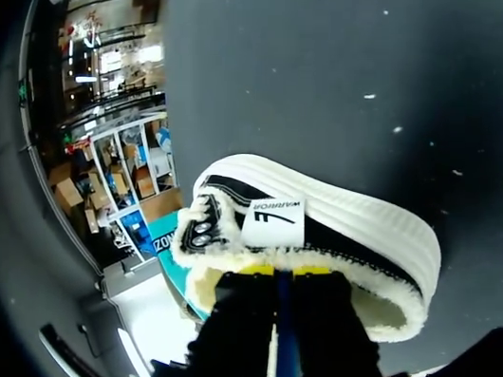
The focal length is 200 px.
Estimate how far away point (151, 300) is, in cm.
246.0
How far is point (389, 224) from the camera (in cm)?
8.6
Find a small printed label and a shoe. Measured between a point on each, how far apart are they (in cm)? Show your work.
Small printed label: at (272, 223), depth ≈ 11.1 cm
Shoe: at (361, 236), depth ≈ 8.9 cm
Difference in the image plane ≈ 4.4 cm
Depth difference = 11.1 − 8.9 = 2.2 cm
Straight-line distance = √(difference in the image plane² + depth difference²) = √(4.4² + 2.2²) = 4.9 cm
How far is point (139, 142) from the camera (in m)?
2.056
